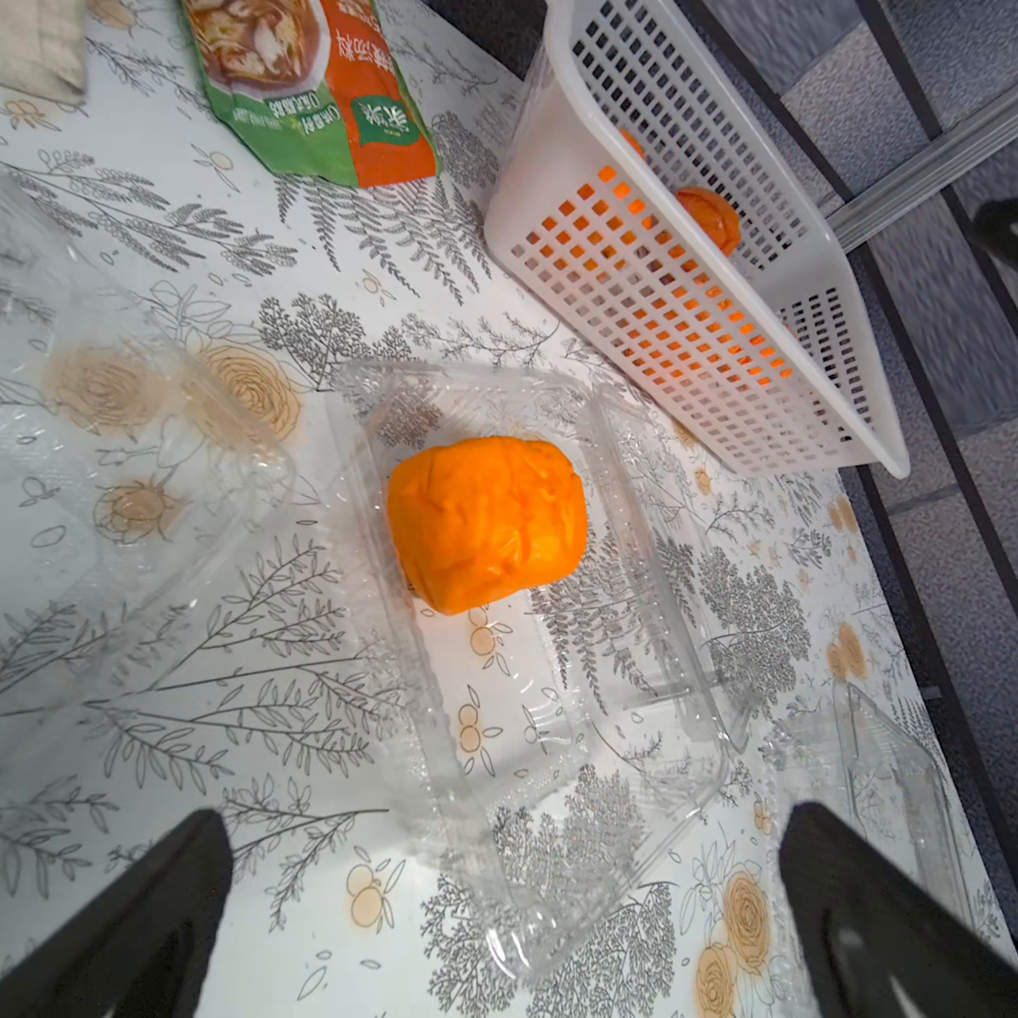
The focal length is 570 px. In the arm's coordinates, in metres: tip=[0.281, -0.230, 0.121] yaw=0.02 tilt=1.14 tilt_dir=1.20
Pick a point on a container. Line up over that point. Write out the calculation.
Container: pixel (567, 761)
Where the gripper would land: (267, 844)
Error right in the image ≈ 0.124 m
Error up in the image ≈ 0.032 m
Image right, in the arm's axes = (cos(yaw), sin(yaw)) = (cos(0.02), sin(0.02)) = (1.000, 0.020)
Image up, in the arm's axes = (-sin(yaw), cos(yaw)) = (-0.020, 1.000)
Move = error right × image right + error up × image up = 0.124 × (1.000, 0.020) + 0.032 × (-0.020, 1.000) = (0.123, 0.034) m
New position = tip + move = (0.281, -0.230) + (0.123, 0.034) = (0.404, -0.196) m
Length of the move = √(0.123² + 0.034²) = 0.128 m
Lined up already (within 0.02 m)? 0.128 ≥ 0.02, so no
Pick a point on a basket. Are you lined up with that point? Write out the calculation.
Basket: pixel (742, 337)
Where the gripper would land: (267, 844)
Error right in the image ≈ 0.187 m
Error up in the image ≈ 0.235 m
Image right, in the arm's axes = (cos(yaw), sin(yaw)) = (cos(0.02), sin(0.02)) = (1.000, 0.020)
Image up, in the arm's axes = (-sin(yaw), cos(yaw)) = (-0.020, 1.000)
Move = error right × image right + error up × image up = 0.187 × (1.000, 0.020) + 0.235 × (-0.020, 1.000) = (0.182, 0.239) m
New position = tip + move = (0.281, -0.230) + (0.182, 0.239) = (0.463, 0.009) m
Length of the move = √(0.182² + 0.239²) = 0.300 m
Lined up (within 0.02 m)? 0.300 ≥ 0.02, so no
